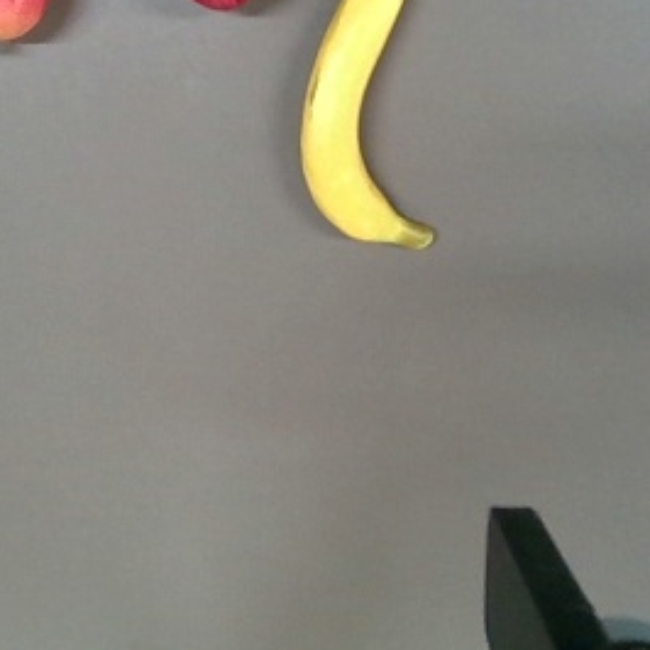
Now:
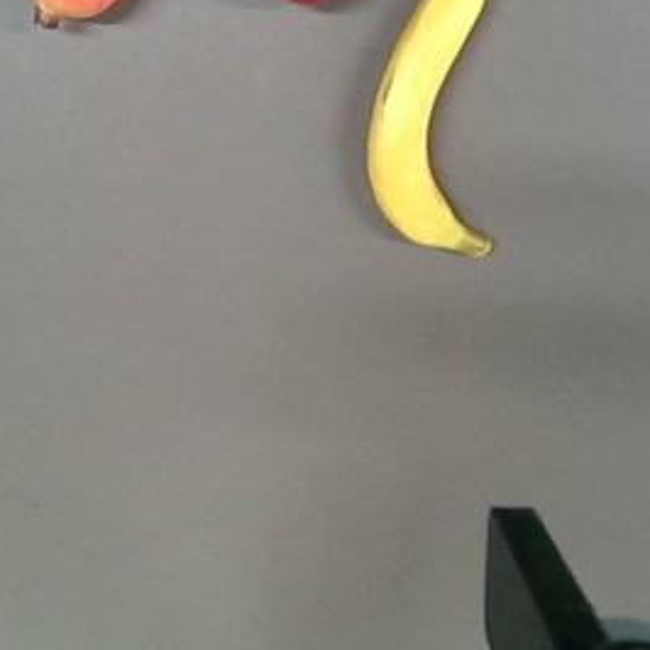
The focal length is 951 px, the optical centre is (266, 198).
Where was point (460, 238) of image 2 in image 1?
[400, 231]
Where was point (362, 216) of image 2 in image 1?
[302, 215]
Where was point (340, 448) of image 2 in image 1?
[301, 446]
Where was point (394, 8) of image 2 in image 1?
[318, 7]
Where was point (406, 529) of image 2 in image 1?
[372, 521]
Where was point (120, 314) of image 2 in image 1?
[74, 327]
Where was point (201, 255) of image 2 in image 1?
[148, 265]
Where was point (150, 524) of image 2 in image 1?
[120, 532]
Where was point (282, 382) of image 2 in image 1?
[237, 384]
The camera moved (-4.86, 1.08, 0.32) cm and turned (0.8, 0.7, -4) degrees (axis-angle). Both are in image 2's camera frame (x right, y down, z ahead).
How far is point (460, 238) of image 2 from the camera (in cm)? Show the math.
Match in image 1: (400, 231)
Lens distortion: small
Without the rotation = (400, 231) rotated by (-0.8, -0.7, 4) degrees = (385, 253)
Parallax in x = 385 - 460 = -75 px
Pixels from centre = 385 - 266 = 119 px
Depth = (focal length * move right - pixels from centre * move ahead) / parallax = (951 * (-4.86) - 119 * 0.32) / (-75) = (-4621.86 - 38.08) / (-75) = -4659.94 / (-75) = 62.1 cm
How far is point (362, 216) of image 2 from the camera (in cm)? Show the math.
Match in image 1: (302, 215)
Lens distortion: small
Without the rotation = (302, 215) rotated by (-0.8, -0.7, 4) degrees = (289, 230)
Parallax in x = 289 - 362 = -73 px
Pixels from centre = 289 - 266 = 23 px
Depth = (focal length * move right - pixels from centre * move ahead) / parallax = (951 * (-4.86) - 23 * 0.32) / (-73) = (-4621.86 - 7.36) / (-73) = -4629.22 / (-73) = 63.4 cm
